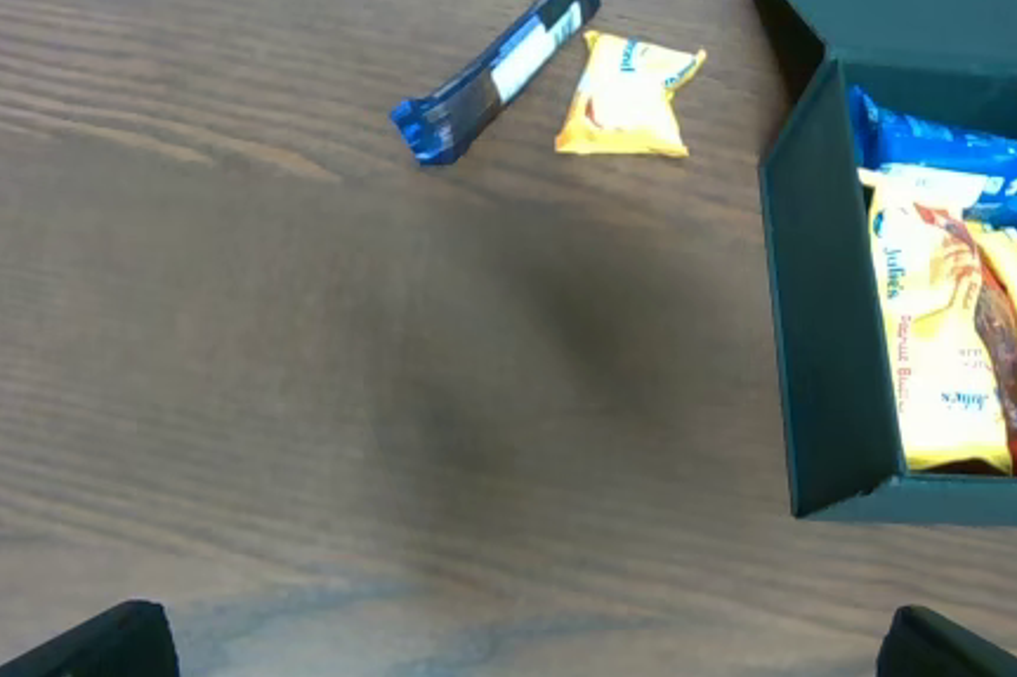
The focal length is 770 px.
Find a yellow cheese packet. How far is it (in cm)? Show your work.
Pixel: (621, 123)
Opposite edges: (620, 153), (639, 43)
Apparent size = sqrt((639 - 620)^2 + (153 - 43)^2) = 112 px
Real size ≈ 5.5 cm
Distance from the camera = focal length * real size / apparent size = 770 * 5.5 / 112 = 37.8 cm
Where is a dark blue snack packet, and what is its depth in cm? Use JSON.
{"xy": [437, 119], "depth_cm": 35.4}
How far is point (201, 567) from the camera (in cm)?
30.2
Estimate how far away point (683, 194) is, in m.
0.381
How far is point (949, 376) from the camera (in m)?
0.279
